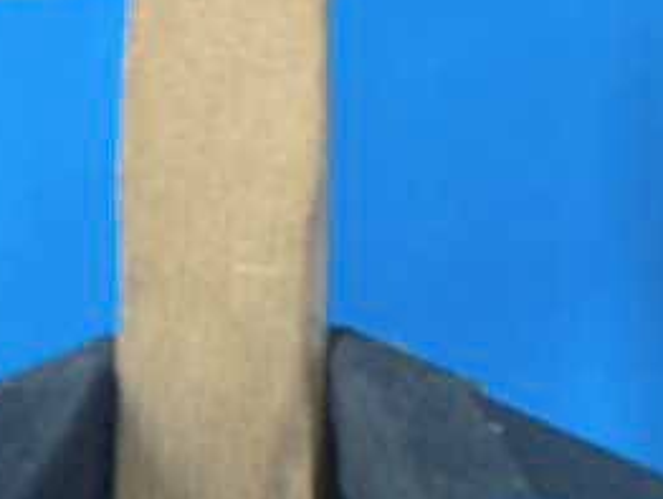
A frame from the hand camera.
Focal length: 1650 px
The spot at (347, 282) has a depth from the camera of 26.6 cm.
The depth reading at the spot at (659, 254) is 26.4 cm.
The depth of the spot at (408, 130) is 27.8 cm.
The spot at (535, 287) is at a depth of 26.3 cm.
